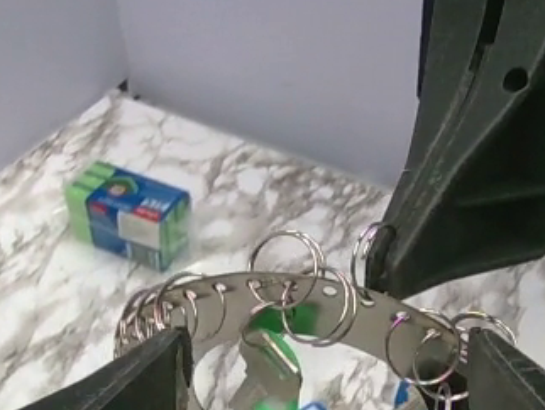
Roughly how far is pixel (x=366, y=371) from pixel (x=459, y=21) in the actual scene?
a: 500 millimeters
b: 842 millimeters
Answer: a: 500 millimeters
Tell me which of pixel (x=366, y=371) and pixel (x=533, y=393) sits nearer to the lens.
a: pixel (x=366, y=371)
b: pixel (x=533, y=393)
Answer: b: pixel (x=533, y=393)
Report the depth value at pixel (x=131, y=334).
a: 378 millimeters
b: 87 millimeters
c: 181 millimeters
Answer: c: 181 millimeters
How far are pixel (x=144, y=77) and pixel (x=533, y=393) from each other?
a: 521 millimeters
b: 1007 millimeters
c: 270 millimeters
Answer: b: 1007 millimeters
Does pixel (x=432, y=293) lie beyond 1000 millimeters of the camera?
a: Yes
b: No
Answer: b: No
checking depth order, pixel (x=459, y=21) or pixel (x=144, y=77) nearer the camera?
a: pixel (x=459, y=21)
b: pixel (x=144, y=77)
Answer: a: pixel (x=459, y=21)
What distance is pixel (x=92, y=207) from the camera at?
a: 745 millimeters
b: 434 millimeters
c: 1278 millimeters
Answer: a: 745 millimeters
